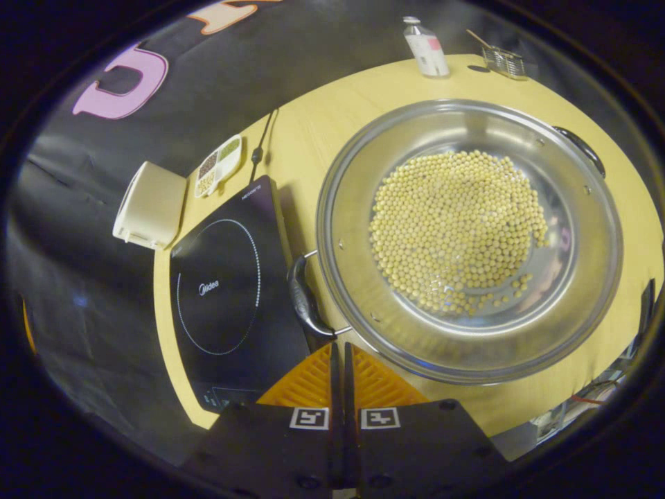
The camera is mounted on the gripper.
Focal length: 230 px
Report the depth value at point (173, 248).
[a] 330 millimeters [b] 628 millimeters
a
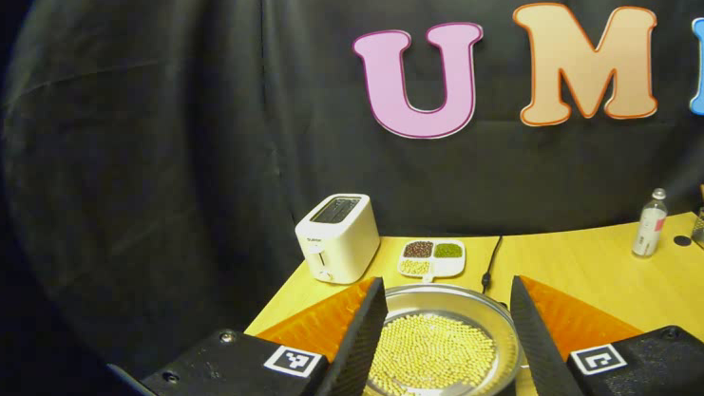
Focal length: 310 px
Report the depth value at point (249, 84).
[a] 752 millimeters [b] 398 millimeters
a
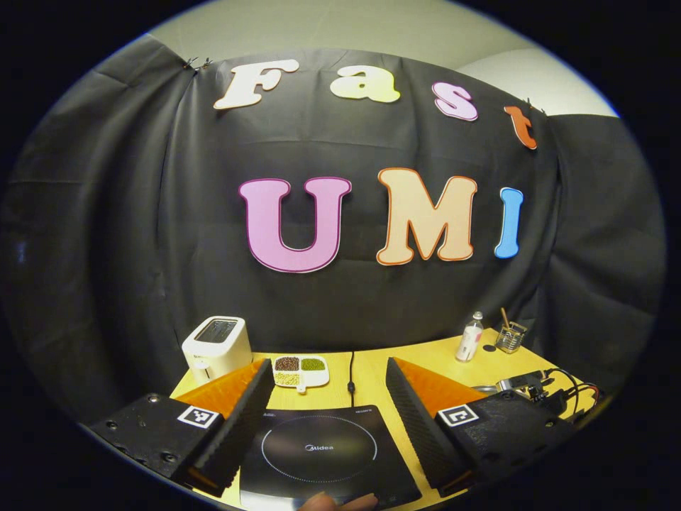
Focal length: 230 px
Report the depth value at point (274, 329).
[a] 349 millimeters [b] 628 millimeters
b
